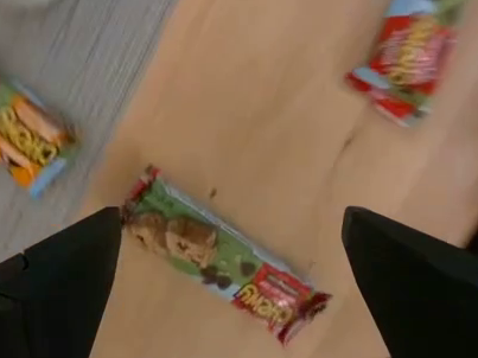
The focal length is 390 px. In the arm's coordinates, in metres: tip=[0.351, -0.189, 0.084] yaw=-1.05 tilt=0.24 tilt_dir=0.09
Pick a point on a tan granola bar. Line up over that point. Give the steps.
Tan granola bar: at (220, 262)
Spot straight below the gripper: (188, 172)
Offset right in the picture ≈ 0.014 m
Offset up in the picture ≈ -0.042 m
Picture right, in the arm's axes = (cos(yaw), sin(yaw)) = (cos(-1.05), sin(-1.05)) = (0.498, -0.867)
Picture up, in the arm's axes = (-sin(yaw), cos(yaw)) = (0.867, 0.498)
Move = offset right × picture right + offset up × picture up = 0.014 × (0.498, -0.867) + (-0.042) × (0.867, 0.498) = (-0.029, -0.033) m
Target = tip + move = (0.351, -0.189) + (-0.029, -0.033) = (0.322, -0.222) m
Length of the move = √((-0.029)² + (-0.033)²) = 0.044 m
Lined up to begin with (within 0.02 m)? 0.044 ≥ 0.02, so no
